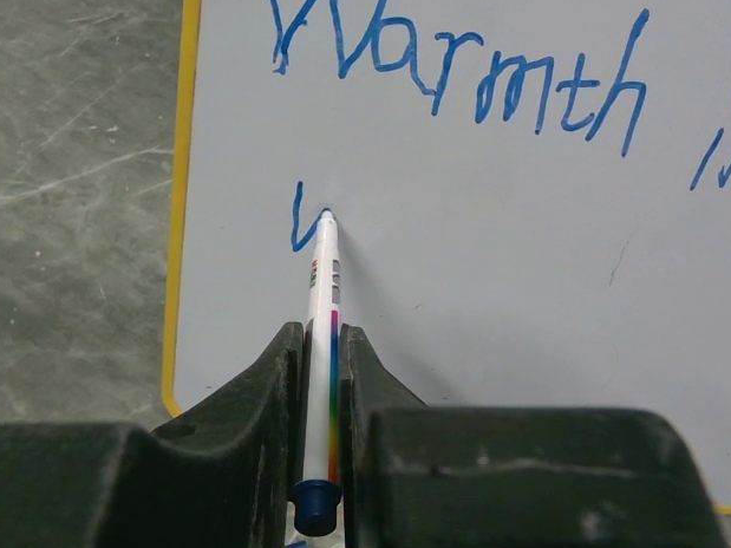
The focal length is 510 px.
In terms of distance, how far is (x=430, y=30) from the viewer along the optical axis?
180 millimetres

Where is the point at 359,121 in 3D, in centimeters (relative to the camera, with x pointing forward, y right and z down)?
(19.4, -0.3, -5.8)

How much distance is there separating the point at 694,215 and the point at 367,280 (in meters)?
0.139

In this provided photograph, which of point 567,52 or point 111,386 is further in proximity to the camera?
point 111,386

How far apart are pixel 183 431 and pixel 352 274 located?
0.499 feet

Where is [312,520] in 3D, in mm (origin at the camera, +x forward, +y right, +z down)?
(96, -10, 47)

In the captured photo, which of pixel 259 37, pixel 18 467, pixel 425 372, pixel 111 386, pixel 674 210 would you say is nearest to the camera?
pixel 18 467

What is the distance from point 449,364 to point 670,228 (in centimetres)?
11.2

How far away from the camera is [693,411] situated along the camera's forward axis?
267 mm

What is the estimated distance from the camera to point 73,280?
0.306m

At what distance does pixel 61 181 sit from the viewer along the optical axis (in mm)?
328

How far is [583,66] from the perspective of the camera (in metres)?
0.188

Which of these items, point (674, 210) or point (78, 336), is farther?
point (78, 336)

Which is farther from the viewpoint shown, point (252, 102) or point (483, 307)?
point (483, 307)

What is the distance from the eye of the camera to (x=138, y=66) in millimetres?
374

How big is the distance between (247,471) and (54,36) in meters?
0.425

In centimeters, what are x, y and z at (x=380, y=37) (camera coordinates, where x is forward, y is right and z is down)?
(18.1, 0.5, -8.4)

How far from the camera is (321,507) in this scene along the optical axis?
0.098 m

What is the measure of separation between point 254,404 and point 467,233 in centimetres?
14.8

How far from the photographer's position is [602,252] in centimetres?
22.3

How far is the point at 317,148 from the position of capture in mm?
198

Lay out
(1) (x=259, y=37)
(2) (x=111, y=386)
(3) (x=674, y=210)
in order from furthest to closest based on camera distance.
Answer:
1. (2) (x=111, y=386)
2. (3) (x=674, y=210)
3. (1) (x=259, y=37)

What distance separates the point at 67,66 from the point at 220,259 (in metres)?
0.255
